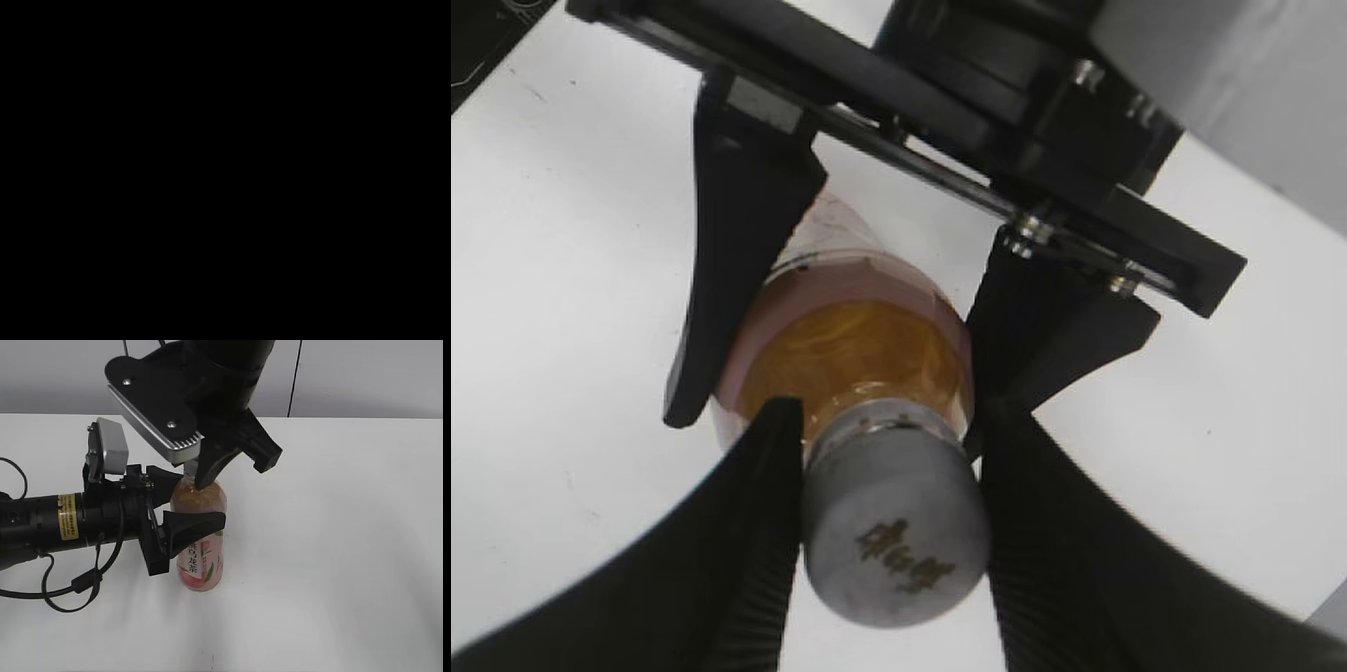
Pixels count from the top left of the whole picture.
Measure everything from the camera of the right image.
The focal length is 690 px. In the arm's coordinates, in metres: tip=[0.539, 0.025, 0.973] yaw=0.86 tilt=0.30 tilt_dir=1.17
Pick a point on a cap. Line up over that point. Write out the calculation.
Cap: at (896, 533)
Going straight down, the gripper lands at: (895, 453)
Error right in the image ≈ -0.007 m
Error up in the image ≈ -0.002 m
Image right, in the arm's axes = (cos(yaw), sin(yaw)) = (cos(0.86), sin(0.86)) = (0.652, 0.758)
Image up, in the arm's axes = (-sin(yaw), cos(yaw)) = (-0.758, 0.652)
Move = error right × image right + error up × image up = -0.007 × (0.652, 0.758) + (-0.002) × (-0.758, 0.652) = (-0.003, -0.007) m
New position = tip + move = (0.539, 0.025) + (-0.003, -0.007) = (0.536, 0.018) m
Distance to move = √((-0.003)² + (-0.007)²) = 0.008 m
Lined up to begin with (within 0.02 m)? 0.008 < 0.02, so yes
